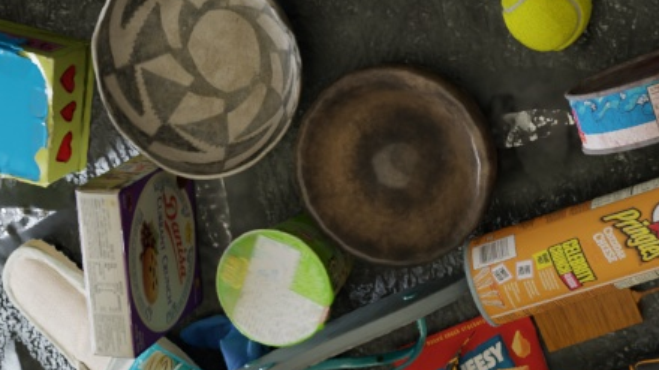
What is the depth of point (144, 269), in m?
1.14
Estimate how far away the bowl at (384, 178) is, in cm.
109.4
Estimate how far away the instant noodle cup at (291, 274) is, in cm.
113.9
